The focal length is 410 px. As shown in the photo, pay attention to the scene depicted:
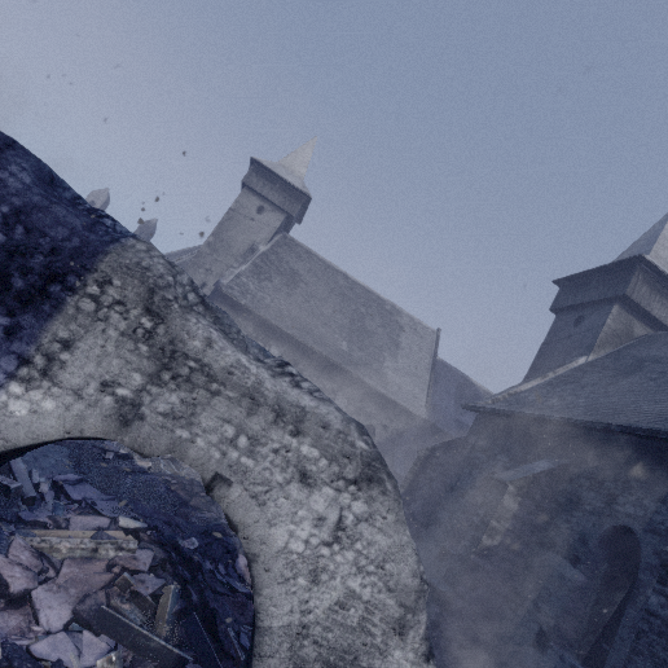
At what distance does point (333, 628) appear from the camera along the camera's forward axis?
10.4ft

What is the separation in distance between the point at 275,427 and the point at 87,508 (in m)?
6.82

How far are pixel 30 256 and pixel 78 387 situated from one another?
3.79 feet

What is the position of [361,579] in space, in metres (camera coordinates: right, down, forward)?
(0.21, 1.91, 3.26)

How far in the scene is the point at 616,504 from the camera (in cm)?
871

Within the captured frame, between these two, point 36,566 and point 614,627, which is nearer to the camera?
point 36,566

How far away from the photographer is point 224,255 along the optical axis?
24.3 meters

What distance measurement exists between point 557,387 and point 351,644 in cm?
1305

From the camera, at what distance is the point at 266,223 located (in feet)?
82.4

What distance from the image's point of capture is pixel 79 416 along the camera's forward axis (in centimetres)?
318

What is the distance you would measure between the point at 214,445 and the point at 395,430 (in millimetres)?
20490

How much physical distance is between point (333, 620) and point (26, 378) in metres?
3.03

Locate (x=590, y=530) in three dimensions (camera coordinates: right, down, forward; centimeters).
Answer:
(534, 409, 888)

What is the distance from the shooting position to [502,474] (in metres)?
10.5

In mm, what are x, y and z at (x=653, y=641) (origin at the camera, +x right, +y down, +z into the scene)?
(4387, 4238, 5912)

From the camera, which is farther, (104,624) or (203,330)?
(104,624)

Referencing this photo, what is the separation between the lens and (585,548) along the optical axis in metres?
8.75

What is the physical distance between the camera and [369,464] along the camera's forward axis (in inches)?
136

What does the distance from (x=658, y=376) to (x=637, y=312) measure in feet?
19.0

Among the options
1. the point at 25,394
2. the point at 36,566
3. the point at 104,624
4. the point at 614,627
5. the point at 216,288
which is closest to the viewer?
the point at 25,394

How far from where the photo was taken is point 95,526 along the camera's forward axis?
6986 millimetres

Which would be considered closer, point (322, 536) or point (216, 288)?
point (322, 536)

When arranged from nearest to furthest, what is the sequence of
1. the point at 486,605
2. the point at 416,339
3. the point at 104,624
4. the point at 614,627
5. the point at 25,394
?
the point at 25,394, the point at 104,624, the point at 614,627, the point at 486,605, the point at 416,339
